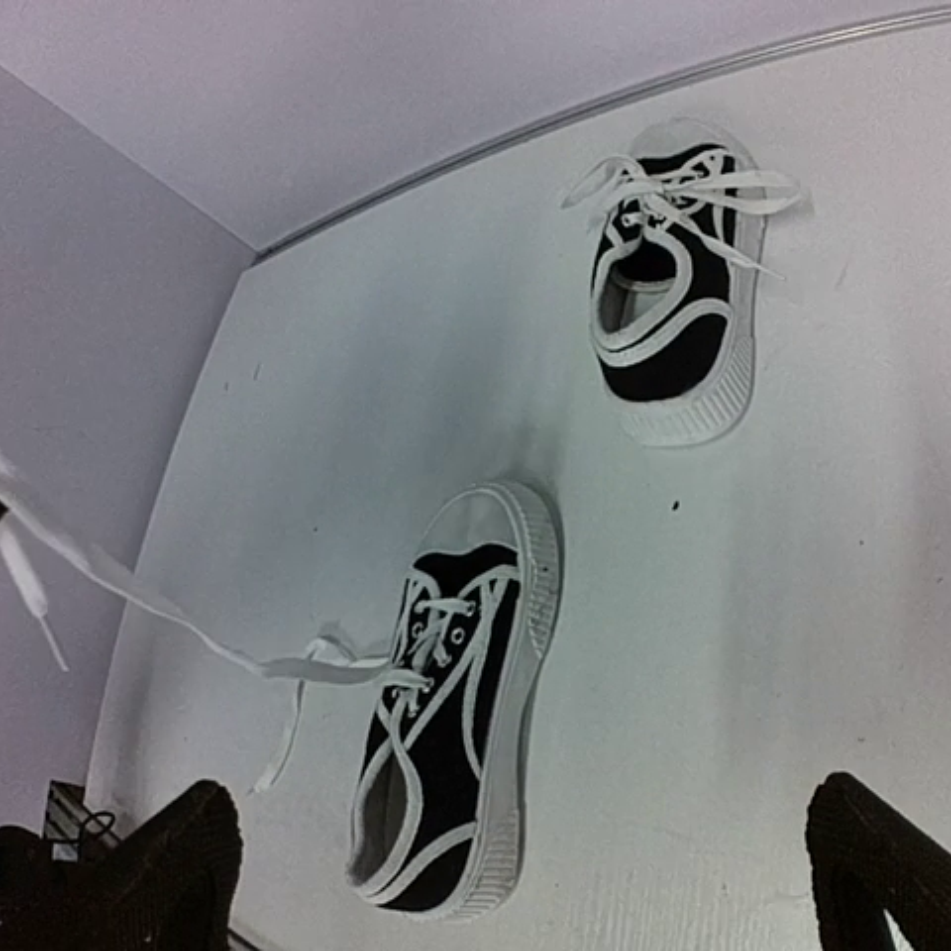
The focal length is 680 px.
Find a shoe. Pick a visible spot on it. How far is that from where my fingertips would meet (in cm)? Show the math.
Where the fingertips would meet: at (539, 818), depth ≈ 9.4 cm
Shoe: at (434, 843), depth ≈ 28.0 cm
Forward = object depth − fingertip depth = 28.0 − 9.4 = 18.6 cm
Right of the fingertips ≈ -4.3 cm
Down from the fingertips ≈ 11.6 cm
Straight-line distance = √(forward² + right² + down²) = √(18.6² + (-4.3)² + 11.6²) = 22.3 cm
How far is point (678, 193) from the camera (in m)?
0.350
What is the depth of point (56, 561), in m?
0.645
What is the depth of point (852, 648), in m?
0.275
